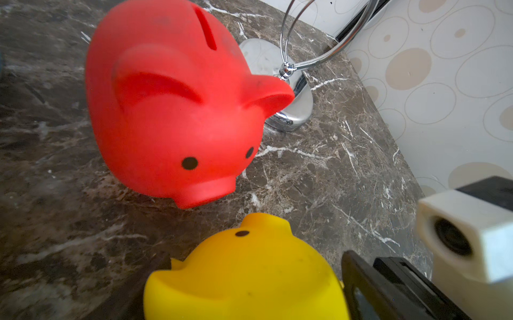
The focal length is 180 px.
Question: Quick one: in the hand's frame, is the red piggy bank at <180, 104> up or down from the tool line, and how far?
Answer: up: 7.3 cm

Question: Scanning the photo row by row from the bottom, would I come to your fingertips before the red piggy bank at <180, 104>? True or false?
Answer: true

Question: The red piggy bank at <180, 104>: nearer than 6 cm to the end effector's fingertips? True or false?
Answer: false

